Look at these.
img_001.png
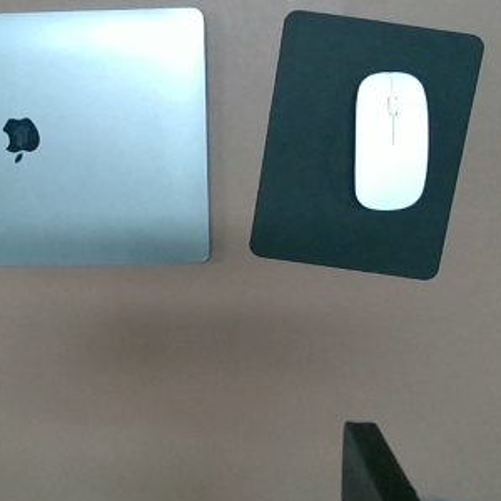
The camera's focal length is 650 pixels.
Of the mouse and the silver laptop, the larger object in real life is the silver laptop.
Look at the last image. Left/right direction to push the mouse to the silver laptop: left.
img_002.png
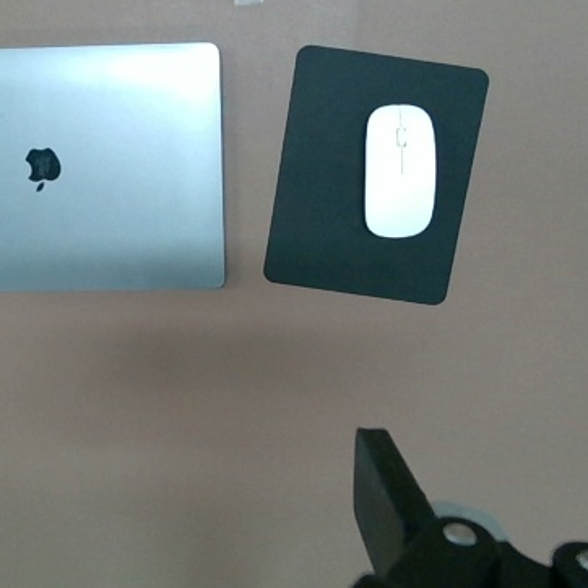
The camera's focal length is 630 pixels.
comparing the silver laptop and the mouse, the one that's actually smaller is the mouse.
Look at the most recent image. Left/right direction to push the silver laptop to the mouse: right.
